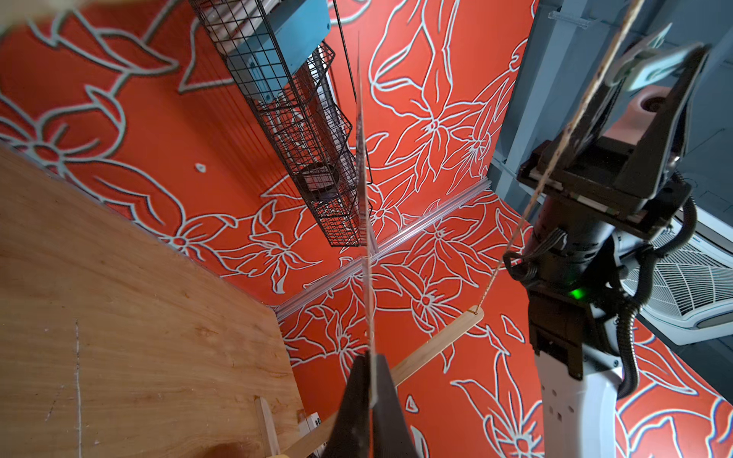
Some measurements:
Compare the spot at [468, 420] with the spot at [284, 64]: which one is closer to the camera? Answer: It's the spot at [284, 64].
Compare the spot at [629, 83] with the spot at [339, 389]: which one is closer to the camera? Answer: It's the spot at [629, 83].
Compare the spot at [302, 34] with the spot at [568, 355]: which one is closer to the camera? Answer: It's the spot at [568, 355].
